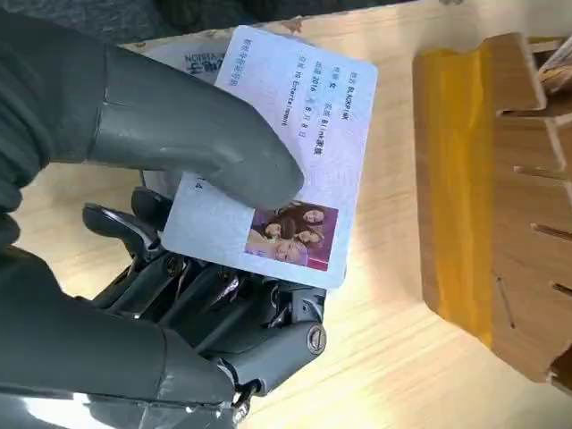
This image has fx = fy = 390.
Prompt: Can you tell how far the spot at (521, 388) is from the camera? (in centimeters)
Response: 33.7 cm

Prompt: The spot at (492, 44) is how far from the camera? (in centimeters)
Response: 17.0 cm

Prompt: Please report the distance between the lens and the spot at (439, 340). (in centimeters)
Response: 28.8 cm

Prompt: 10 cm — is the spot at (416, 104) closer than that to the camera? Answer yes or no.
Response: No

